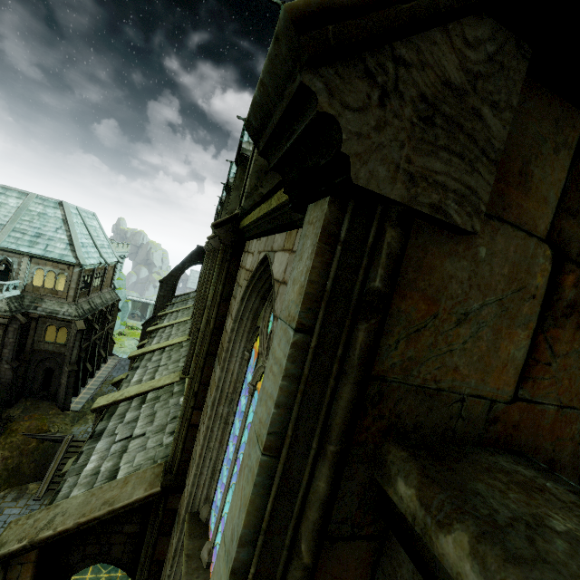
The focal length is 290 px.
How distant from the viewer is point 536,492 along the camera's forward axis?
1.05 metres

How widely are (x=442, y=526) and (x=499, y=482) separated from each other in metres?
0.37

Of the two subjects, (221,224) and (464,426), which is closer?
(464,426)

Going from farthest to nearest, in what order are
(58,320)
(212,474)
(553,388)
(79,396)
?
(79,396)
(58,320)
(212,474)
(553,388)

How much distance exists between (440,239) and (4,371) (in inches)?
1500

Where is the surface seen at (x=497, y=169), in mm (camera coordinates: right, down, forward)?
(743, -434, 1040)

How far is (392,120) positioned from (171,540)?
9.40 m

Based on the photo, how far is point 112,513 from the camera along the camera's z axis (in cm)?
640

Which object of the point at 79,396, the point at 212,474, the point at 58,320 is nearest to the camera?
the point at 212,474

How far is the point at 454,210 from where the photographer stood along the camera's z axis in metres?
1.01

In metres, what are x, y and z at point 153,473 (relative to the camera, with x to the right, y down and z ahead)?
(-3.37, 4.54, 7.17)

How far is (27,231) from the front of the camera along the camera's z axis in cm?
2939

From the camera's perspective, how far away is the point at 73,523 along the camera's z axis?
623 centimetres

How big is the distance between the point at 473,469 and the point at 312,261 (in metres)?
0.99

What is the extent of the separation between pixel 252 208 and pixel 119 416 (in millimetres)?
10203

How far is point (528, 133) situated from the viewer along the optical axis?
1171mm

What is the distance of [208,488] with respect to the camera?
589cm

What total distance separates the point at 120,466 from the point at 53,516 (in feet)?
5.17

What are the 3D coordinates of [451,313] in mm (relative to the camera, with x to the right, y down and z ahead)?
(653, 93, 1171)

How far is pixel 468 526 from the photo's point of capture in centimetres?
80

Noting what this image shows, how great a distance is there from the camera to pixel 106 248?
39344 millimetres

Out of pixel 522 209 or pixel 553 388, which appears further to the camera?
pixel 553 388

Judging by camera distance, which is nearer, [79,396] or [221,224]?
[221,224]
